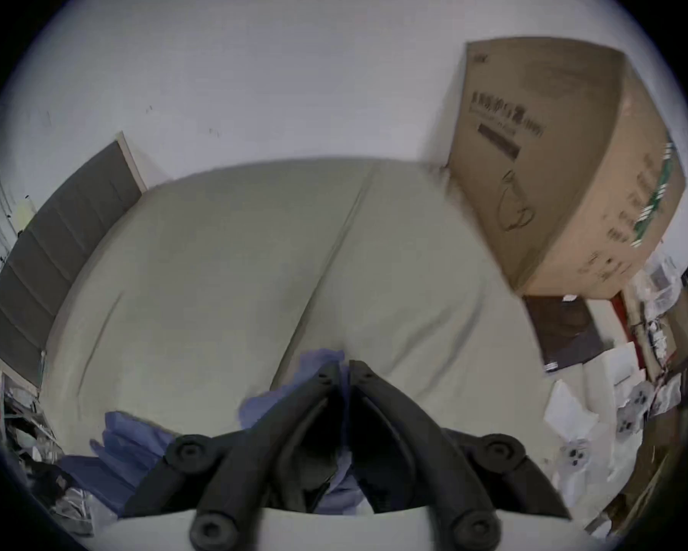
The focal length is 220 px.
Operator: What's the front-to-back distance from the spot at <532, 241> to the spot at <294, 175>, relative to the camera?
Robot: 34.5 cm
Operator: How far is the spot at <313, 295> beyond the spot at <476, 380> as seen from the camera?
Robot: 9.9 cm
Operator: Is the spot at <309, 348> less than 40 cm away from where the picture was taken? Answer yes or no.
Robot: yes
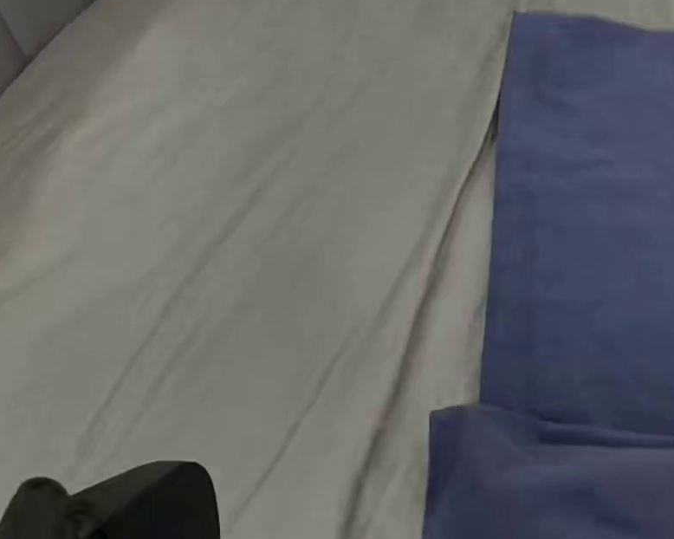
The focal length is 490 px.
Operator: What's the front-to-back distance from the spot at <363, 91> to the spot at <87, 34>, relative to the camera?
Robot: 20.3 cm
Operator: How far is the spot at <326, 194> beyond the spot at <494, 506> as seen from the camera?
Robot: 10.4 cm
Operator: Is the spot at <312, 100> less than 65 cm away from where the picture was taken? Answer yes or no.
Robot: yes
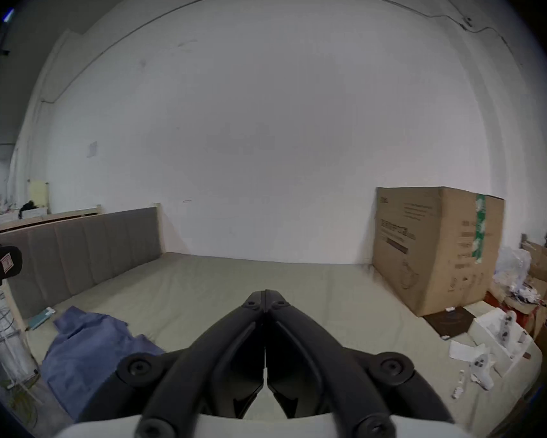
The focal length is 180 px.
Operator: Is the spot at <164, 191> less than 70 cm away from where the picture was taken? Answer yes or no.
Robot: no
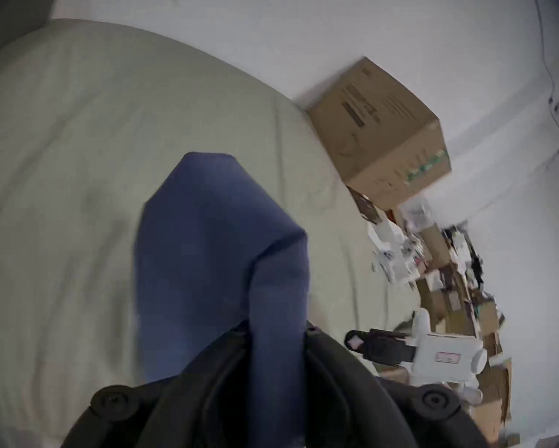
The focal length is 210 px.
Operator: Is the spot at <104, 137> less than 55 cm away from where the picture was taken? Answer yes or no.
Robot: yes
